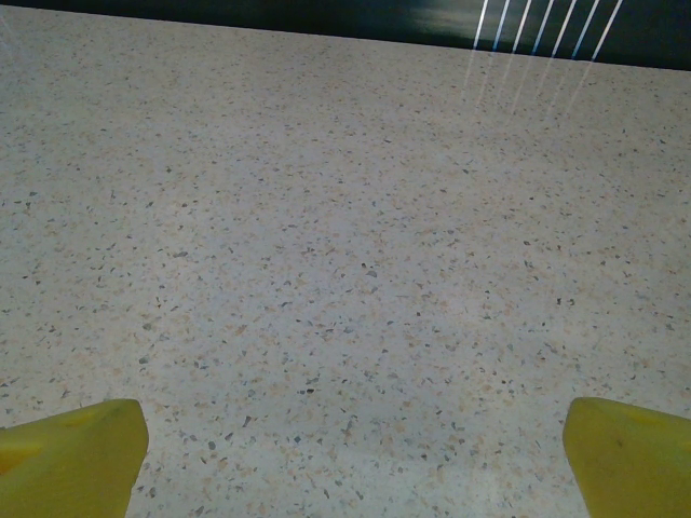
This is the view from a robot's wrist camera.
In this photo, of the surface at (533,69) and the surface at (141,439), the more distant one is the surface at (533,69).
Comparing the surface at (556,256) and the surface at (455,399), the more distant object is the surface at (556,256).
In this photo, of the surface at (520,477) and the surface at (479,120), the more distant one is the surface at (479,120).
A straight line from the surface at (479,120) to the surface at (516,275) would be 14.7 cm long.
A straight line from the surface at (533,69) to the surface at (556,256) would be 22.3 cm long.
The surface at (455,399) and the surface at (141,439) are 12.5 cm apart.
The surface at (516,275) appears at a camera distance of 22.1 cm.
